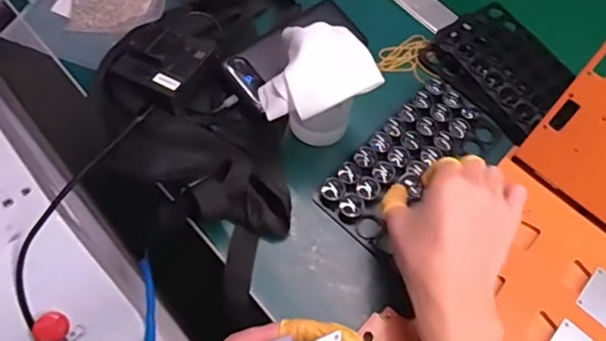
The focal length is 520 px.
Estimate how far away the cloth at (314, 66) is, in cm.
46.1
